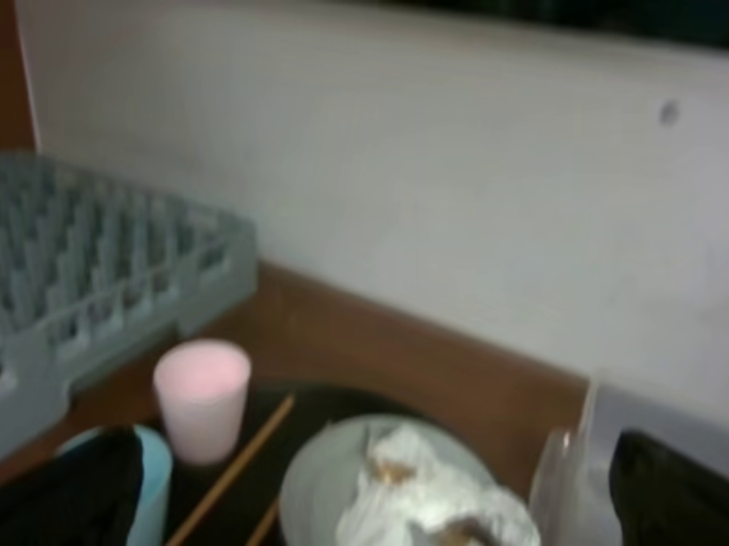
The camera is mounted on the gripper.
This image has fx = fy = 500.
Operator: Getting the grey-white plate located at (325, 467) to the pink cup means moving it which way on screen, right or left?
Robot: left
Operator: which way does the grey-white plate located at (325, 467) move in the image to get to the pink cup, up or down?
Robot: up
